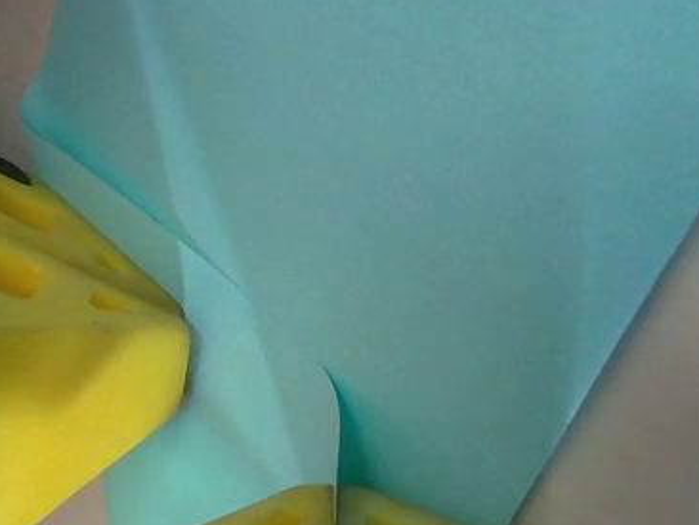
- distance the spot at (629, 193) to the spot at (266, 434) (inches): 2
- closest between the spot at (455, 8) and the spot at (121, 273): spot at (455, 8)
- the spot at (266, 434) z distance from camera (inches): 4
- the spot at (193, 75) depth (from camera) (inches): 4
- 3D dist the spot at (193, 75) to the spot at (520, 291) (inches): 2
